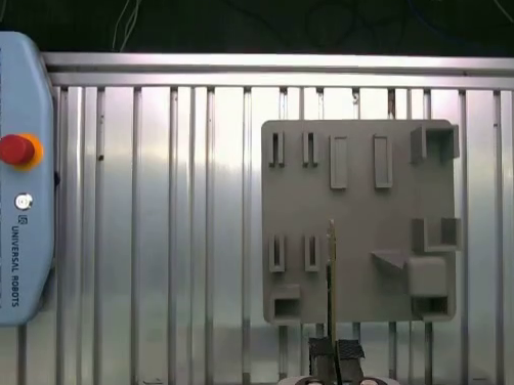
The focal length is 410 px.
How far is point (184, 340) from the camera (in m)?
0.43
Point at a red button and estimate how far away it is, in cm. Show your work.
Location: (14, 148)
Edge pixels: (15, 135), (15, 165)
Apparent size = 165 − 135 = 30 px
True size ≈ 2.8 cm
Depth = focal length × true size / apparent size = 410 × 2.8 / 30 = 38.3 cm
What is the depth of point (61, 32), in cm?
127.4
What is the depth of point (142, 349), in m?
0.43
